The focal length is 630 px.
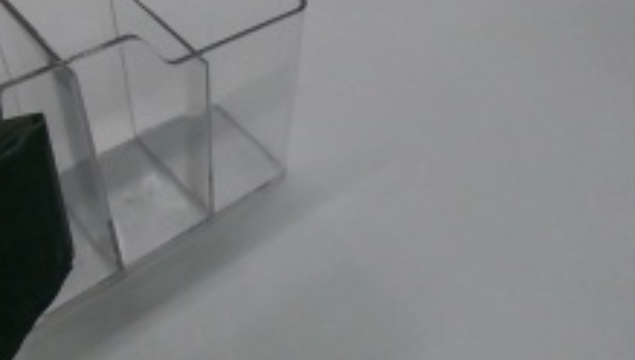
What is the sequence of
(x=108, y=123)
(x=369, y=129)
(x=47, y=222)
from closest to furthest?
(x=47, y=222)
(x=108, y=123)
(x=369, y=129)

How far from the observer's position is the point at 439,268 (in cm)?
25.2

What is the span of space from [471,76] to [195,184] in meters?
0.17

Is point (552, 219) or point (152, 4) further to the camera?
point (552, 219)

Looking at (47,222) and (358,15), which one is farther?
(358,15)

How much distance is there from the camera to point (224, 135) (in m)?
0.22

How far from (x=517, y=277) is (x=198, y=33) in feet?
0.54

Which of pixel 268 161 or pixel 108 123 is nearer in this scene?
pixel 108 123

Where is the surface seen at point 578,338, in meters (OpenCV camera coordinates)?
(0.100, 0.061, 0.237)

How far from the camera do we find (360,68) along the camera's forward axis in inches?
13.04

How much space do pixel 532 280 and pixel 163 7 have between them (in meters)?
0.18

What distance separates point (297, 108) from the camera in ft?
1.00

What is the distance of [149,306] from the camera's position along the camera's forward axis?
0.23 meters

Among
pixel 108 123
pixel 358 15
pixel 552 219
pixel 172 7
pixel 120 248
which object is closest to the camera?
pixel 108 123

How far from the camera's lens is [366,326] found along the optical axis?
0.23 meters

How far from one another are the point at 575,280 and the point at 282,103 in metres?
0.14

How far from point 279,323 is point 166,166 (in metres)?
0.07

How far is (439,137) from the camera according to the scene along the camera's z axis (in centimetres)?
30.3

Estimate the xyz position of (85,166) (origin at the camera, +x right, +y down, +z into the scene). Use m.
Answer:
(-0.067, -0.004, 0.185)

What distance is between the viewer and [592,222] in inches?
10.89

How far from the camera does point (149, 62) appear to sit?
17.7 centimetres

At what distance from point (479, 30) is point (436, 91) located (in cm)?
6.6

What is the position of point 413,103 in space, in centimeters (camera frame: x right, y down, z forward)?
(4.8, -3.9, 31.8)
